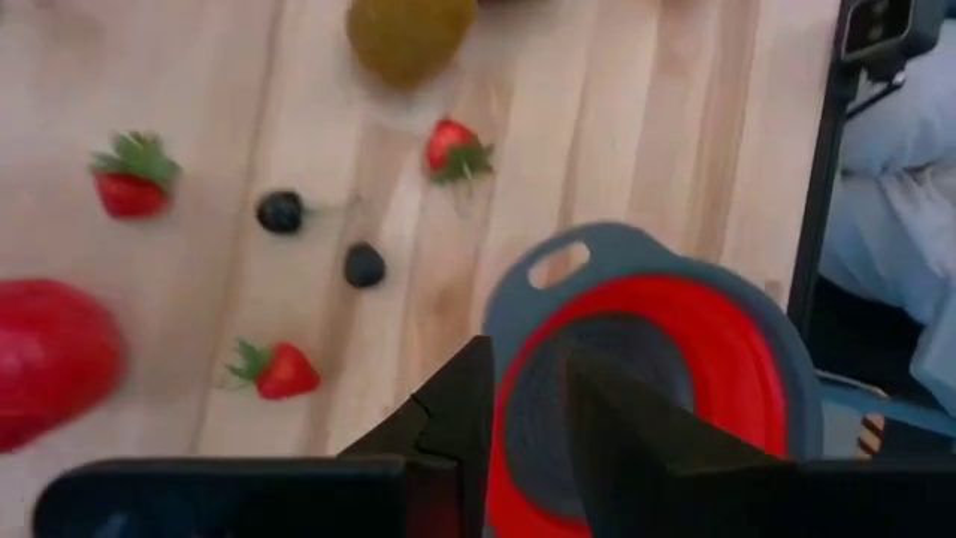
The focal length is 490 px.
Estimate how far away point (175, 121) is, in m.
0.263
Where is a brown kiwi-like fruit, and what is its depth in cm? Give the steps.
Location: (407, 32)
Edge pixels: (351, 44), (459, 44)
Size in pixels = 459 - 351 = 108 px
Actual size ≈ 5.6 cm
Distance from the camera = focal length * actual size / size in pixels = 490 * 5.6 / 108 = 25.4 cm
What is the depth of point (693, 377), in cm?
31.2
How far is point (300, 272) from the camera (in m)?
0.279
